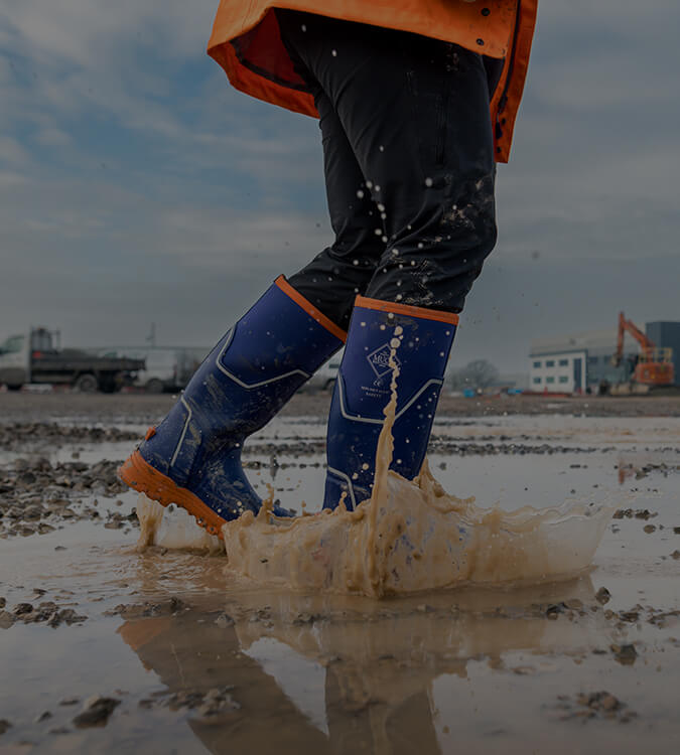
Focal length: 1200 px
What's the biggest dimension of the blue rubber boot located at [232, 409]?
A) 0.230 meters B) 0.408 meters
B)
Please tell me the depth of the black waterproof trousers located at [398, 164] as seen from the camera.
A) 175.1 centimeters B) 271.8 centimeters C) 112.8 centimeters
A)
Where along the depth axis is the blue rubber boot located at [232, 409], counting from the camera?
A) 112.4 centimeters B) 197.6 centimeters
B)
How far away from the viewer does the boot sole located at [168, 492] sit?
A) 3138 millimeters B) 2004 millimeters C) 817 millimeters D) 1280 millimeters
B)
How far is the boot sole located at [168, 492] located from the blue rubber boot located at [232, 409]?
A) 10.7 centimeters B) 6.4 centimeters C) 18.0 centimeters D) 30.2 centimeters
C)
